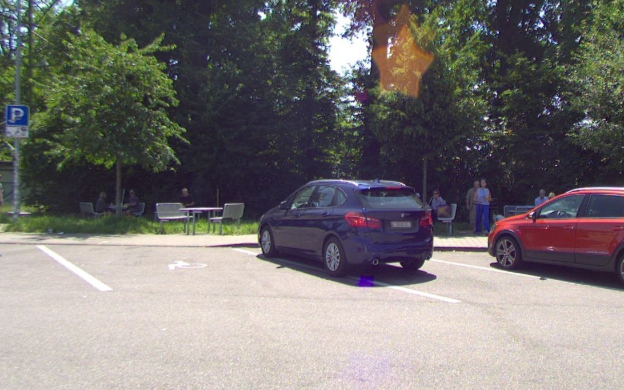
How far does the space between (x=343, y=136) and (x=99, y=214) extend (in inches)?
463

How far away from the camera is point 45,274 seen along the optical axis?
375 inches

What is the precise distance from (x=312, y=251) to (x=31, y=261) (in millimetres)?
5382

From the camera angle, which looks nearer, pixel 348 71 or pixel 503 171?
pixel 503 171

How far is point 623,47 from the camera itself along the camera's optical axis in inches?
658

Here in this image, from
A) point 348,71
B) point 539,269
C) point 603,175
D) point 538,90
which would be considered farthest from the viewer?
point 348,71

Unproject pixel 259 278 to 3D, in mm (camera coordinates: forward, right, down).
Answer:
(8971, -802, 1255)

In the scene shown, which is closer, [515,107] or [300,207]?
[300,207]

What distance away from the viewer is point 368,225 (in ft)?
29.1

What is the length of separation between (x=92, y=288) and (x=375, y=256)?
411cm

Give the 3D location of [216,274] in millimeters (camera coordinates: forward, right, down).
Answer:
(9412, -1526, 1242)

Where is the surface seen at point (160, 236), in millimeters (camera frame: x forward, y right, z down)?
(15790, -4073, 1068)

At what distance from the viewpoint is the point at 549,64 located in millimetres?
23774

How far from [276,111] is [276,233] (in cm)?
1785

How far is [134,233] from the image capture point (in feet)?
54.3

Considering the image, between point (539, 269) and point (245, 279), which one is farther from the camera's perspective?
point (539, 269)

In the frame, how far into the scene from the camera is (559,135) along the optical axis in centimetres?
2541

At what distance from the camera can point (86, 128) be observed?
18110 mm

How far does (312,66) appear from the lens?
27.2m

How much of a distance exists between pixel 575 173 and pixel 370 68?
39.7ft

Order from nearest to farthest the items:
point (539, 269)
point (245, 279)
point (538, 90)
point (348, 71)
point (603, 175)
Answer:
point (245, 279) < point (539, 269) < point (603, 175) < point (538, 90) < point (348, 71)

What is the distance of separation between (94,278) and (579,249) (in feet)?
25.2

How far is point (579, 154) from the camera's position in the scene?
22.5 metres
